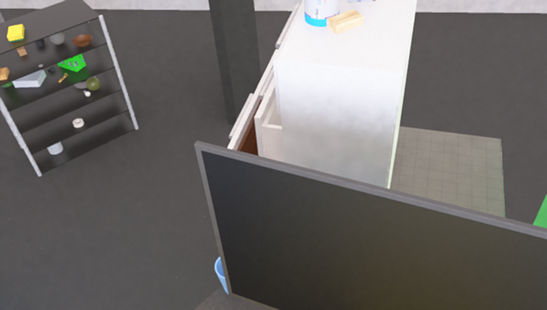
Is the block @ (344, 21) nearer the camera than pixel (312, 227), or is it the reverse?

Pixel (312, 227)

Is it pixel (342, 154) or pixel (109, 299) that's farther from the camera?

Pixel (109, 299)

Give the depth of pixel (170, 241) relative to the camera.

2207 mm

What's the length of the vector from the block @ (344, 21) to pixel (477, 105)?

2106 mm

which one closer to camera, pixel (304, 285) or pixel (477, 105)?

Pixel (304, 285)

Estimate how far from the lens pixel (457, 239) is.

604 mm

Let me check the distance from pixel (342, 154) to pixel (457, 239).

341 mm

